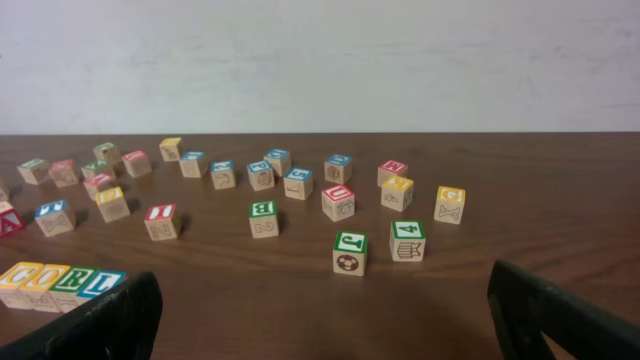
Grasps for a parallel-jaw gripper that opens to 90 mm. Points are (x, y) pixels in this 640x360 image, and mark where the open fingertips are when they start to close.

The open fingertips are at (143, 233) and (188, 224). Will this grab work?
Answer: Yes

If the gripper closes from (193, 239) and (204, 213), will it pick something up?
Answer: No

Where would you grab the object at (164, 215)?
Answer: [[143, 231], [189, 225]]

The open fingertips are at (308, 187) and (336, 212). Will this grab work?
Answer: No

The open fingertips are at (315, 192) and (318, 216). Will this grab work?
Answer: No

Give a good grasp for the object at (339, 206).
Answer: [[319, 215], [355, 202]]

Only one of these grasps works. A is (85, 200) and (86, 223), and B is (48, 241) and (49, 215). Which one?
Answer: B

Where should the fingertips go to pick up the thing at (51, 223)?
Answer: [[34, 230], [84, 217]]

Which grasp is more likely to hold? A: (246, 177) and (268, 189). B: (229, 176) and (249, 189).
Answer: A

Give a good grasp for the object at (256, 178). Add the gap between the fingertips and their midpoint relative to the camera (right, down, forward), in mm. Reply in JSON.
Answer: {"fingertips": [[246, 176], [281, 183]], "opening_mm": 58, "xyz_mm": [-77, 2, 471]}

